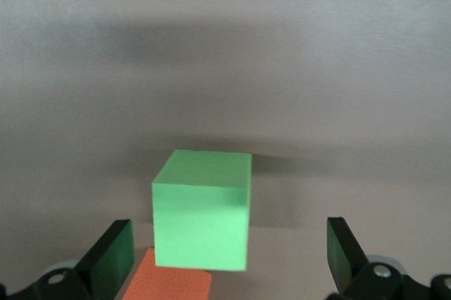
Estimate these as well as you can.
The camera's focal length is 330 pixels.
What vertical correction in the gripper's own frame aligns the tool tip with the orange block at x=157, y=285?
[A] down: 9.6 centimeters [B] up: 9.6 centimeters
[A] down: 9.6 centimeters
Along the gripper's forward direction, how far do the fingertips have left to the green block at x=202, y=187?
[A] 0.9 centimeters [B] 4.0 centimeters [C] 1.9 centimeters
[B] 4.0 centimeters
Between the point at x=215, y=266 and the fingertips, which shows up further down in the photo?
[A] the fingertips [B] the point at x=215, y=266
[B] the point at x=215, y=266
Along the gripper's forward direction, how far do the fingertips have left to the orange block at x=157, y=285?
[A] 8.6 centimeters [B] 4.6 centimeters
[A] 8.6 centimeters
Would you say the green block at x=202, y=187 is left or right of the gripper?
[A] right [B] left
[B] left
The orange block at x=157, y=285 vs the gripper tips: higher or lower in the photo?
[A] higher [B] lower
[B] lower
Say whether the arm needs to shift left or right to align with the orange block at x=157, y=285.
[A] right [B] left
[B] left
